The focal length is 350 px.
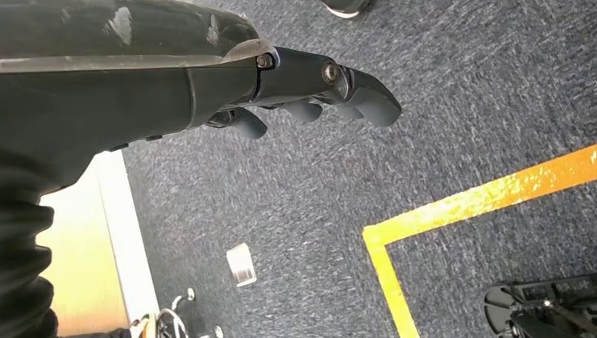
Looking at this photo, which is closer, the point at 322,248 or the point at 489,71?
the point at 489,71

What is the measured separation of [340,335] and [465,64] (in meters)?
0.665

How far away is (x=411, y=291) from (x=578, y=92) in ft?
1.455

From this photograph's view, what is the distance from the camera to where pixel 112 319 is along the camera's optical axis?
165.4cm

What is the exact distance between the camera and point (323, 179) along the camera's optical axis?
84.2 cm

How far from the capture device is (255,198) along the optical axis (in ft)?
3.431

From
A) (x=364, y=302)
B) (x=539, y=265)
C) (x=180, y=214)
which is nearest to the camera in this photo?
(x=539, y=265)

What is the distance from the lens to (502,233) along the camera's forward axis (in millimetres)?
566

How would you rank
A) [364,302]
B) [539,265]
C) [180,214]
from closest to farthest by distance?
[539,265] < [364,302] < [180,214]

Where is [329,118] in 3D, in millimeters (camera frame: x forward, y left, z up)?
(810, -71, 115)

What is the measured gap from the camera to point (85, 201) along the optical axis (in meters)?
1.729

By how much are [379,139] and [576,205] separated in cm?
34.1

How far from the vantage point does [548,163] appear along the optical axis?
512mm

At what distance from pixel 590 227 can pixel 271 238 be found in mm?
725

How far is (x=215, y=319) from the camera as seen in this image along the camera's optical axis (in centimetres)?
130.6

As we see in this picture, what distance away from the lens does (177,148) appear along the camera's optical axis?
1.383 m

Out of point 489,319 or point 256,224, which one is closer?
point 489,319

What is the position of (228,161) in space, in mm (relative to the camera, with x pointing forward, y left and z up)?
(1132, 227, 23)

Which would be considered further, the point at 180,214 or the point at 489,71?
the point at 180,214

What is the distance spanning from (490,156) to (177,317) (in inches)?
53.35

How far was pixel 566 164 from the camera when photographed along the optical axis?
1.632ft

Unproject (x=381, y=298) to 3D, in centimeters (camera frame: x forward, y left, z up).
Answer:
(75.2, -18.0, -28.2)

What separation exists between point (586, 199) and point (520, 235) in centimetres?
10.5
